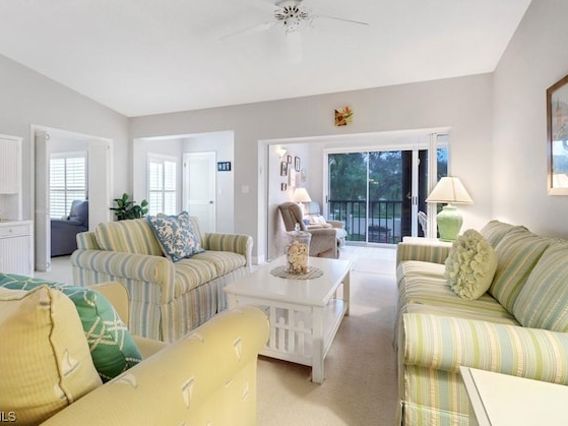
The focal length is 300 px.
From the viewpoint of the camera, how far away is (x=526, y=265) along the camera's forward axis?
1.57m

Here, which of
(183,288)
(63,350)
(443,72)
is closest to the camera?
(63,350)

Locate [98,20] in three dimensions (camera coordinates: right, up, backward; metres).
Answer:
(-1.83, 1.89, -2.90)

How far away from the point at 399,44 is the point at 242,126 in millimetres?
2407

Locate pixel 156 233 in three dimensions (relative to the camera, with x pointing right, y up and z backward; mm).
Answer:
(-1088, -173, -2548)

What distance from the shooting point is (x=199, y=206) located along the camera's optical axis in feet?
21.5

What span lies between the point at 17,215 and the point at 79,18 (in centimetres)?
250

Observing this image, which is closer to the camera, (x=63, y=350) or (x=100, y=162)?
(x=63, y=350)

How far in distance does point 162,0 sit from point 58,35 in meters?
1.44

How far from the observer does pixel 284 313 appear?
8.11ft

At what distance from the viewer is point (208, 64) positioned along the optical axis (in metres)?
3.60

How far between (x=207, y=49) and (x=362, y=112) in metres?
2.04

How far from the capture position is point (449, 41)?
2.99 metres

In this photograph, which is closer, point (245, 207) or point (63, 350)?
point (63, 350)

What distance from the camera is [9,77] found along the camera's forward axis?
3.61 metres

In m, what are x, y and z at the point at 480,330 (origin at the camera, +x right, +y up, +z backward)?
(0.65, -0.39, -1.04)

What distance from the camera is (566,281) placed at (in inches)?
45.9

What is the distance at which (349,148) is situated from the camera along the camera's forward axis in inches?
258

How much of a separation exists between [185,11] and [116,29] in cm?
87

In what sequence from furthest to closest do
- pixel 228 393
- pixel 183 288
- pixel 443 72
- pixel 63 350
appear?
pixel 443 72 → pixel 183 288 → pixel 228 393 → pixel 63 350

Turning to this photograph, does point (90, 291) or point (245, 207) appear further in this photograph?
point (245, 207)

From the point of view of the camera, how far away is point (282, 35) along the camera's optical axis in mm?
3000

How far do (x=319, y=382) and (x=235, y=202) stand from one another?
336 cm
